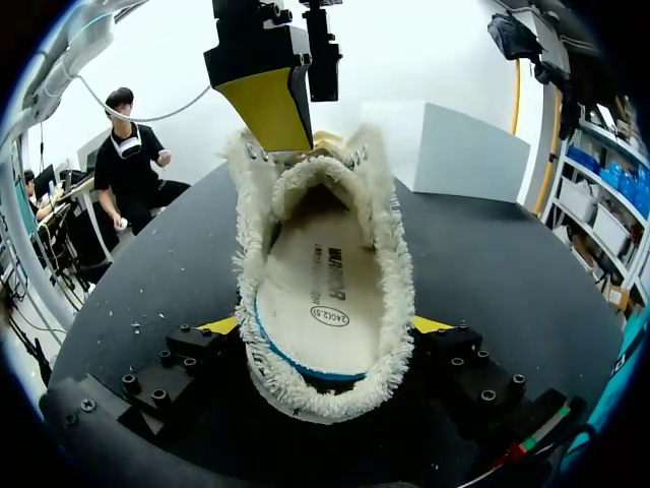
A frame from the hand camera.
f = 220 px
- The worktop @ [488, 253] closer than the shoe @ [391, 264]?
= no
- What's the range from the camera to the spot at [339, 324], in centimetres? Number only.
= 8.1
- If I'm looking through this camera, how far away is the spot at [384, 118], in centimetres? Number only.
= 37.4
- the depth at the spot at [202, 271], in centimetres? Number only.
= 15.1
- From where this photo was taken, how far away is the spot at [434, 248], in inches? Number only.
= 7.3
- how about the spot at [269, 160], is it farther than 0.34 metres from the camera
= no
